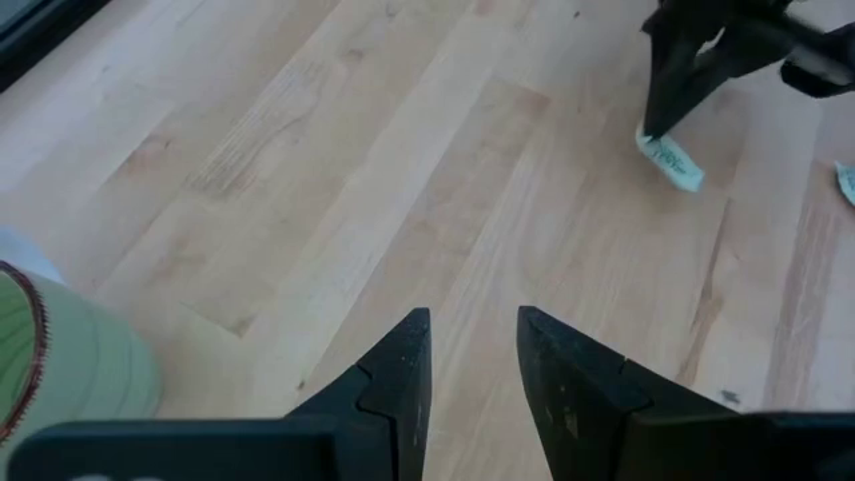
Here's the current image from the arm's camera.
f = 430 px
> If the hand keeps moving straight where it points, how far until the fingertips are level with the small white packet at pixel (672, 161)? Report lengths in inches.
8.0 inches.
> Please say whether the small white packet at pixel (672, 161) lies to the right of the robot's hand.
Yes.
